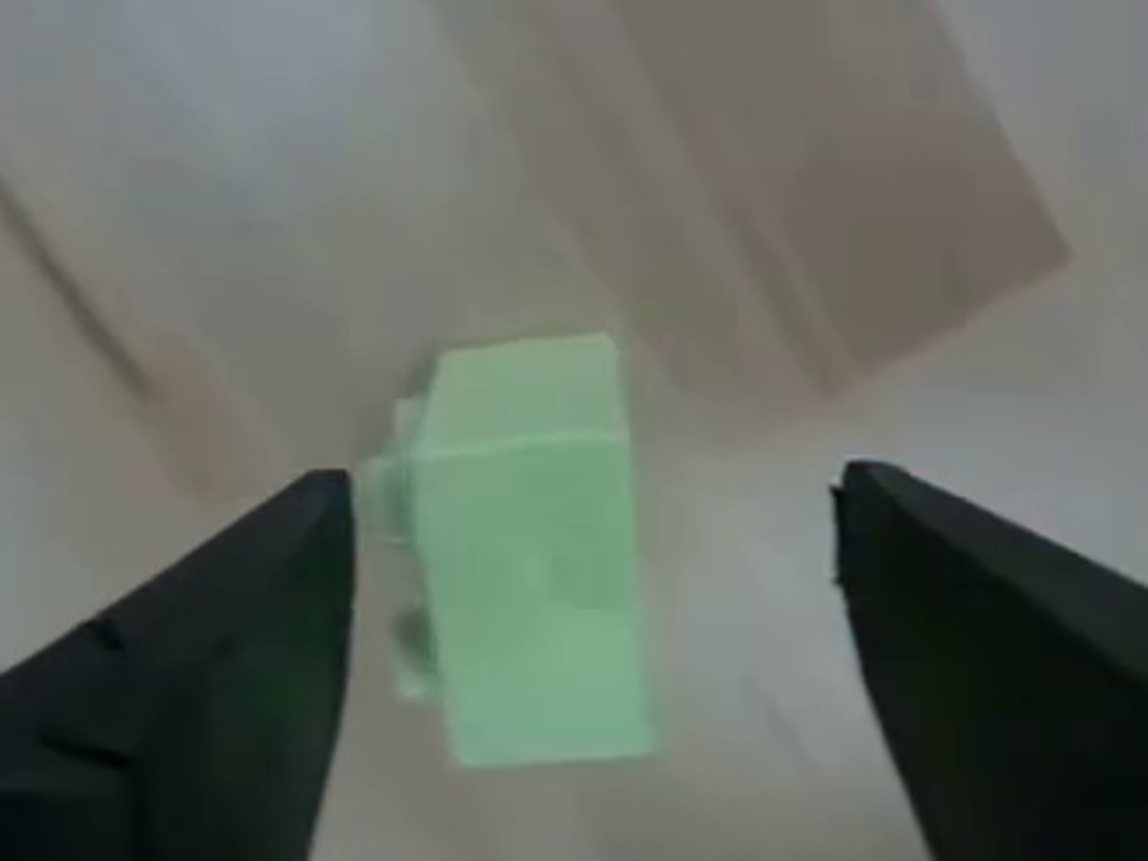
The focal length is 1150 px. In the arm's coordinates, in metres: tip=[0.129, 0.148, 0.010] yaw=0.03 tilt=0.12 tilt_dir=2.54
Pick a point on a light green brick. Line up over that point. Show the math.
Light green brick: pixel (533, 554)
Where the gripper would land: (625, 532)
Gap right in the picture ≈ -0.009 m
Gap up in the picture ≈ -0.001 m
Picture right, in the arm's axes = (cos(yaw), sin(yaw)) = (cos(0.03), sin(0.03)) = (1.000, 0.030)
Picture up, in the arm's axes = (-sin(yaw), cos(yaw)) = (-0.030, 1.000)
Move = gap right × picture right + gap up × picture up = -0.009 × (1.000, 0.030) + (-0.001) × (-0.030, 1.000) = (-0.009, -0.001) m
New position = tip + move = (0.129, 0.148) + (-0.009, -0.001) = (0.120, 0.147) m
Length of the move = √((-0.009)² + (-0.001)²) = 0.009 m
Lined up already (within 0.02 m)? 0.009 < 0.02, so yes
